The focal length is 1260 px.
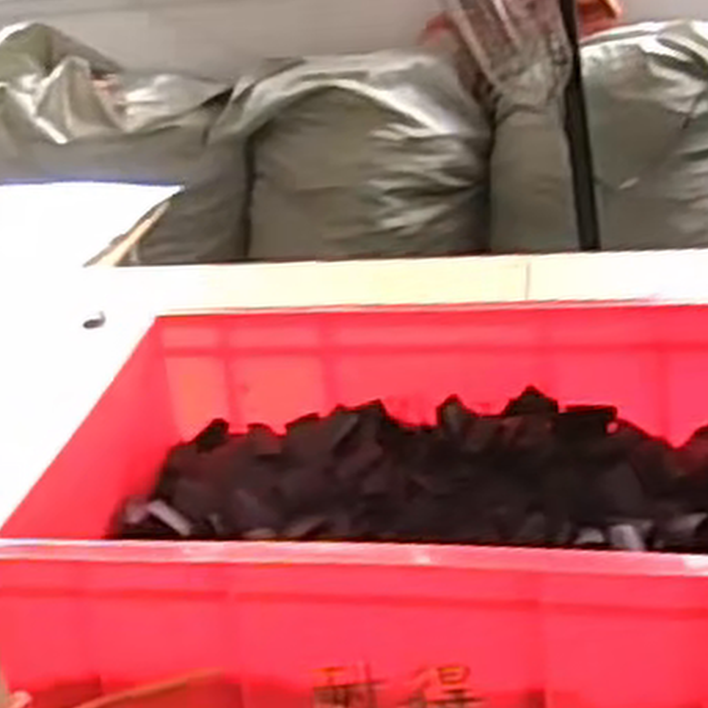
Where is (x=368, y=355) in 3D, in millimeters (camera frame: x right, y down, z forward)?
(9, 0, 842)

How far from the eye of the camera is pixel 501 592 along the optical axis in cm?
57.5

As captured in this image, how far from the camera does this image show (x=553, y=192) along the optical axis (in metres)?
2.570

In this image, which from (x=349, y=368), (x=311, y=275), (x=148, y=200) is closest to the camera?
(x=349, y=368)

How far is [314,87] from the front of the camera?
2.494 m

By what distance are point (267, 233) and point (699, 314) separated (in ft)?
6.461

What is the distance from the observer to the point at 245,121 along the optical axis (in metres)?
2.579

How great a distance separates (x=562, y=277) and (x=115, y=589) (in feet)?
2.380

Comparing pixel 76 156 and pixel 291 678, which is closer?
pixel 291 678

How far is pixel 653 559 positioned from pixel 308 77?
81.94 inches

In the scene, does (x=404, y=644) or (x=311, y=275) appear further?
(x=311, y=275)

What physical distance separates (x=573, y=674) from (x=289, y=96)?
2077mm

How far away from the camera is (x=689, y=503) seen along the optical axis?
29.31 inches

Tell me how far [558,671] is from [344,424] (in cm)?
27.7

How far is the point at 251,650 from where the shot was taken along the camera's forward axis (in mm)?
604

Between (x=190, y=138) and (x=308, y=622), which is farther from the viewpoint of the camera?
(x=190, y=138)

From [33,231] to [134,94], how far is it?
1.075 m

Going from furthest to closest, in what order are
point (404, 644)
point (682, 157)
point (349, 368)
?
point (682, 157), point (349, 368), point (404, 644)

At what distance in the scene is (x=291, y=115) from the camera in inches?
99.58

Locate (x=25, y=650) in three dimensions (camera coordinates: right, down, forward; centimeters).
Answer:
(-16.2, 14.6, 62.5)

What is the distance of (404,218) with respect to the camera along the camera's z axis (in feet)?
8.364

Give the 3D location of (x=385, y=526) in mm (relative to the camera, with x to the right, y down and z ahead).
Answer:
(17, 101, 765)

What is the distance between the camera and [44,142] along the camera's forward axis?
252.8 cm
